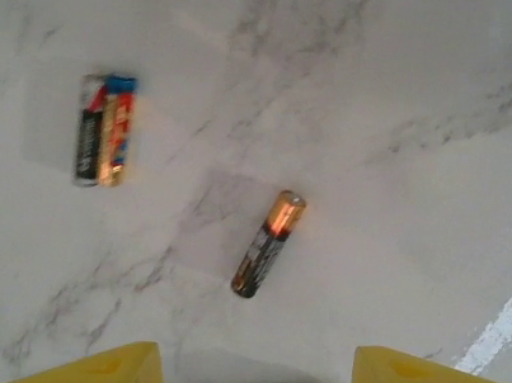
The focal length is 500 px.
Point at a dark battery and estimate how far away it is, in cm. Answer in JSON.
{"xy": [93, 88], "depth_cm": 18.3}
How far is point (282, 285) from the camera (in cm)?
18.6
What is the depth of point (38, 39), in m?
0.19
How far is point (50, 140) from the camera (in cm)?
20.4
